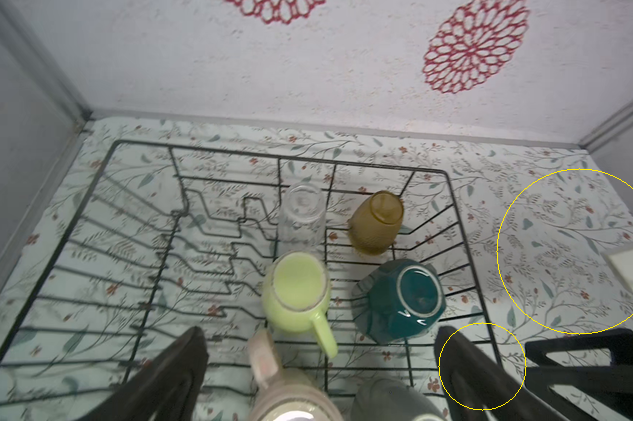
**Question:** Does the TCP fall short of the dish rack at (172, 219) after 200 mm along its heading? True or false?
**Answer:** true

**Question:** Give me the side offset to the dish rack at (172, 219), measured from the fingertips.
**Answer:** left 233 mm

